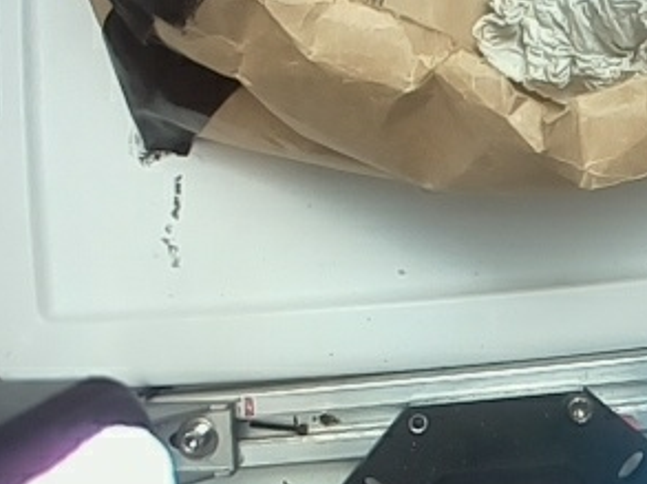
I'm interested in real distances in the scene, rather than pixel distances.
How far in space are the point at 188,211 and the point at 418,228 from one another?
0.09 metres

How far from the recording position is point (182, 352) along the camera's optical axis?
30.1 cm

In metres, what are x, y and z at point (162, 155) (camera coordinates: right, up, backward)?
(-0.065, 0.034, -0.300)

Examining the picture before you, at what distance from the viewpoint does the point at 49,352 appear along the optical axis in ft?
1.01

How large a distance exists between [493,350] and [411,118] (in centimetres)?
12.4

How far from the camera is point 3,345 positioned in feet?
1.02

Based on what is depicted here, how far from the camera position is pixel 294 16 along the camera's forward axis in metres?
0.19

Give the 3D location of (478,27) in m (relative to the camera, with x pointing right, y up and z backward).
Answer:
(0.058, 0.081, -0.269)

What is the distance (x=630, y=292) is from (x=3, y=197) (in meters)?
0.26

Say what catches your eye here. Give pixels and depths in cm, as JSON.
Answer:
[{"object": "white tray", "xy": [469, 266], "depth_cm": 28.6}]

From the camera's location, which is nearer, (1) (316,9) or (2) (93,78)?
(1) (316,9)

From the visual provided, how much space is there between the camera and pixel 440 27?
0.930 ft

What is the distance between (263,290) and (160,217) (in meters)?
0.05

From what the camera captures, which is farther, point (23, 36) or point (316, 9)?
point (23, 36)

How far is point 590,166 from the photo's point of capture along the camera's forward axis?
18.9cm

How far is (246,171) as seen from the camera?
0.971 feet

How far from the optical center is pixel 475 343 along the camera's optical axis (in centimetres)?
28.6
